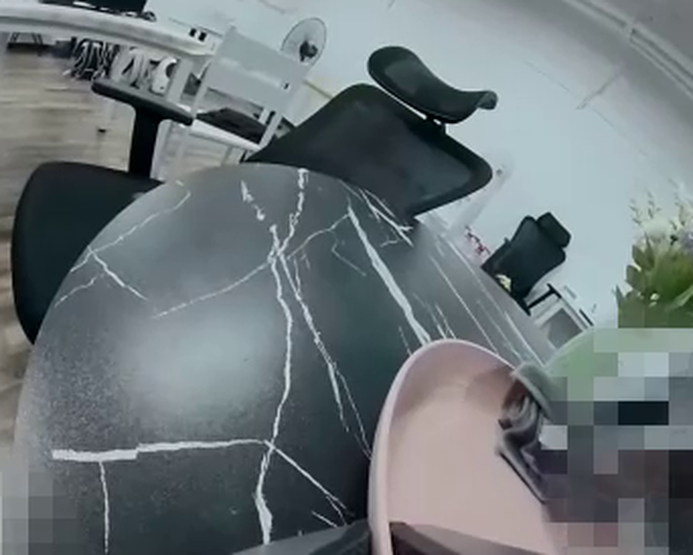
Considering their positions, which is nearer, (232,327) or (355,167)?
(232,327)

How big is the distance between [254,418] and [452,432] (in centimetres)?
11.2

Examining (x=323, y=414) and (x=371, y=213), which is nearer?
(x=323, y=414)

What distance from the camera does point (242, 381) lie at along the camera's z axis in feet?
0.397

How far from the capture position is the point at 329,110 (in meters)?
0.873

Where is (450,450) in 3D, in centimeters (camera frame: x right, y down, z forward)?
(5.7, 9.1, 14.0)

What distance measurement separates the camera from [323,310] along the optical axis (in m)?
0.193

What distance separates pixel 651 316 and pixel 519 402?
29.3 cm

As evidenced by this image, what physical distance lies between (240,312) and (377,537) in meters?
0.120

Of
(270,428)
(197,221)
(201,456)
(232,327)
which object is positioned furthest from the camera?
(197,221)

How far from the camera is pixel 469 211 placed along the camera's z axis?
2787 millimetres

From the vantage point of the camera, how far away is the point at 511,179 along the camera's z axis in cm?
264.8

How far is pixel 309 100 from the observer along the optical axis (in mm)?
3037

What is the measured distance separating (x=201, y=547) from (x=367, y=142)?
83.7 cm

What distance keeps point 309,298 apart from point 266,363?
0.214 ft

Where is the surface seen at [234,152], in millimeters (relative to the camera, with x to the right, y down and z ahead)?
(-616, -710, 1710)

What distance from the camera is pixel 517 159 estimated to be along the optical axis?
2624 mm

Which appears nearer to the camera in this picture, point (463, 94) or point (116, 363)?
point (116, 363)

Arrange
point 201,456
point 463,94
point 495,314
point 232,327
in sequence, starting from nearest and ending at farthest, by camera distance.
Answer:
point 201,456
point 232,327
point 495,314
point 463,94

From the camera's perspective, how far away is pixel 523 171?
2.588 meters

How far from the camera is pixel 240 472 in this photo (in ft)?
0.295

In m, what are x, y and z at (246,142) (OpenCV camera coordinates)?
(-0.461, -0.641, 1.438)

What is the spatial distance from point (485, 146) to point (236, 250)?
3186mm
